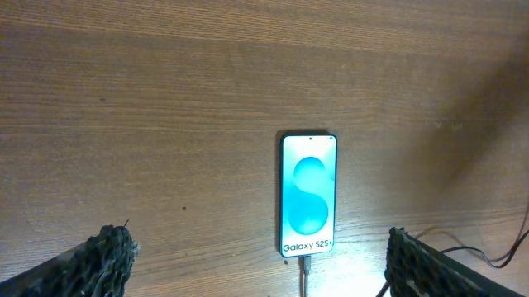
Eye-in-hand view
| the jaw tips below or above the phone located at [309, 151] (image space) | below |
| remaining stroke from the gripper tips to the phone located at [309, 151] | 231 mm |
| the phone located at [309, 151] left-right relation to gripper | right |
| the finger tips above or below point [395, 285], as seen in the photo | above |
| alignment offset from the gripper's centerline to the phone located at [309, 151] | 56 mm to the right, 79 mm down |
